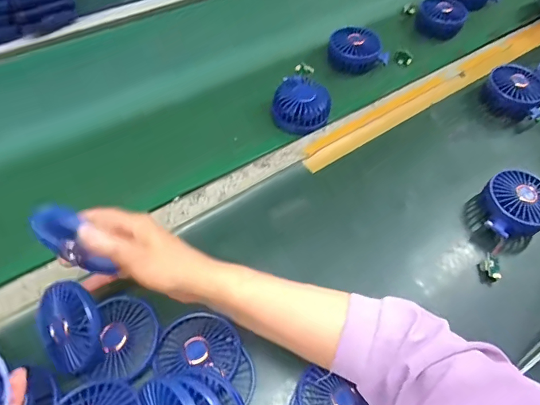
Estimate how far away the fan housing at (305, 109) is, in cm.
63.8
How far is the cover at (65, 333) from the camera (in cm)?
40.9
